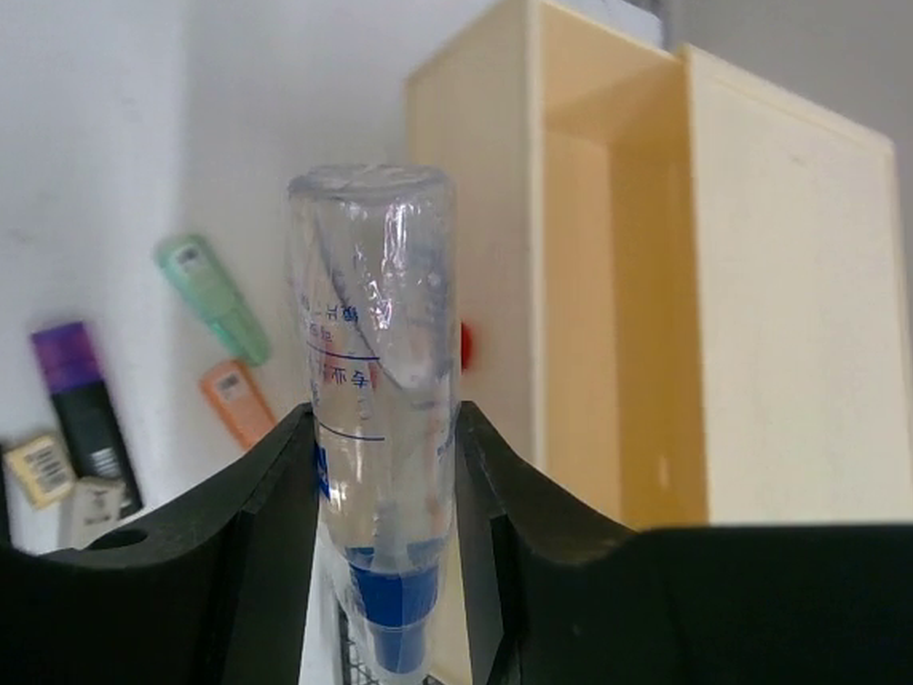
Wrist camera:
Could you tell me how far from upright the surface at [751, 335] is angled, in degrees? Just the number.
90
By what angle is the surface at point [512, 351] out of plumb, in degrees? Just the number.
3
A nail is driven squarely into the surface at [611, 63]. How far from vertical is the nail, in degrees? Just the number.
82
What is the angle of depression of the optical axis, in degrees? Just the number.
54
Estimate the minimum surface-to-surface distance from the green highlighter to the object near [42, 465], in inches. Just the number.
3.8
